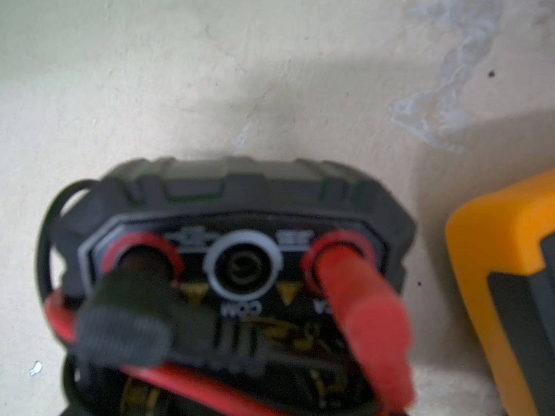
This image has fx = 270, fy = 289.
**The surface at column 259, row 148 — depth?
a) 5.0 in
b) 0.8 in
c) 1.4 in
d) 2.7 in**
a

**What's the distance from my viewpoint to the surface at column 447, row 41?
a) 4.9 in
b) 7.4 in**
a

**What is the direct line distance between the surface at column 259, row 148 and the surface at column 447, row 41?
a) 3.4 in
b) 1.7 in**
a

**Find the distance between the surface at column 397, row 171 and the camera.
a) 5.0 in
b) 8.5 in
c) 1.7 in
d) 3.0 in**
a

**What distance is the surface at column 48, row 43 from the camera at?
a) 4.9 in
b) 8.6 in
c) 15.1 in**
a

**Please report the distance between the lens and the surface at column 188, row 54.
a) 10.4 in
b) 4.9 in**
b

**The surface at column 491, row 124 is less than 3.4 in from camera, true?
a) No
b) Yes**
a

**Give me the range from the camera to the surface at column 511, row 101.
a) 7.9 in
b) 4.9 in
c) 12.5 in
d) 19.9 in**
b

